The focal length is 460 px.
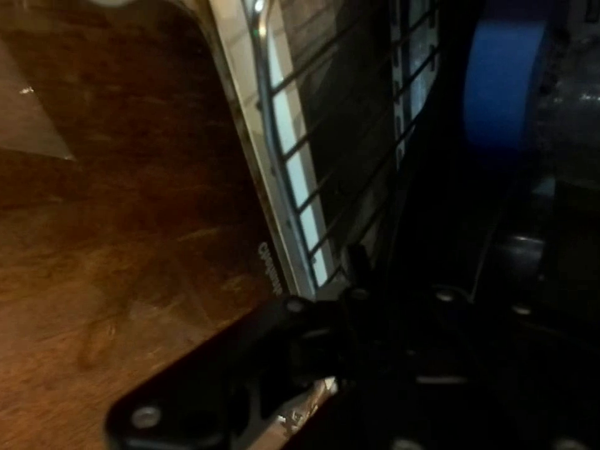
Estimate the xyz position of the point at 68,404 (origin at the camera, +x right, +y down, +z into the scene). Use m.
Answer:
(-0.090, 0.070, 0.176)

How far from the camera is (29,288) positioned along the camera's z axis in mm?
150

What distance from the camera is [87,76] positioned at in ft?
0.48

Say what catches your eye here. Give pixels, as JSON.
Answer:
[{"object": "wire rack", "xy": [285, 150]}]

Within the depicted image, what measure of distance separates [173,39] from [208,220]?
7.7 cm

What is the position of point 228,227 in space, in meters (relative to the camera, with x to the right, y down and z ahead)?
(-0.035, 0.001, 0.220)

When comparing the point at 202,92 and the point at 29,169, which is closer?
the point at 29,169

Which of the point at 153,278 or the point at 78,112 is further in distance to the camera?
the point at 153,278

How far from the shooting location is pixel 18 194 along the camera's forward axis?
0.452 feet

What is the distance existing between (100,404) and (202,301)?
0.199ft

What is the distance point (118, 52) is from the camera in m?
0.15

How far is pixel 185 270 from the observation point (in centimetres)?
20.4

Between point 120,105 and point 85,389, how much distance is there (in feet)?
0.37

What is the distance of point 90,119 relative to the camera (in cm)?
15.0

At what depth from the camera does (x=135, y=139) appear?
0.17m

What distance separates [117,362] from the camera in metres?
0.19

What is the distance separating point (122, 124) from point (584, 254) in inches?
13.22

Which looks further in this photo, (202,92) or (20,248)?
(202,92)
